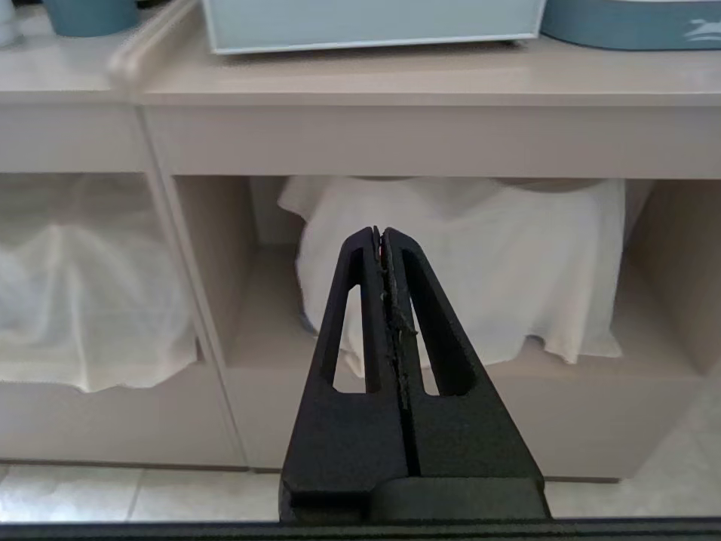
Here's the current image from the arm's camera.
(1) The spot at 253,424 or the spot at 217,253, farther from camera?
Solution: The spot at 253,424
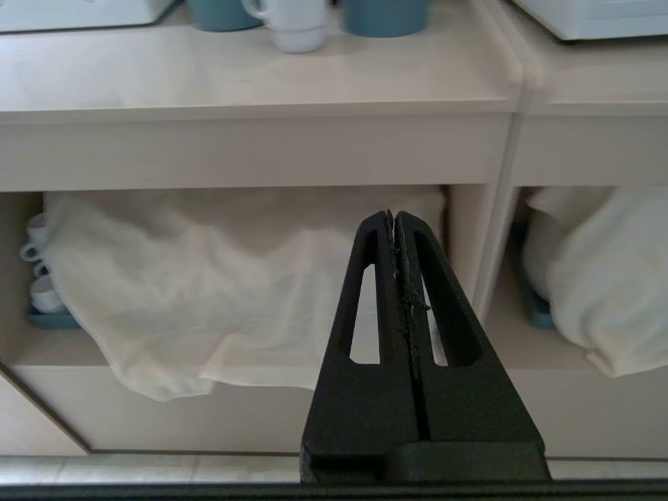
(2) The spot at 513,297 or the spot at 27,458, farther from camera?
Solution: The spot at 27,458
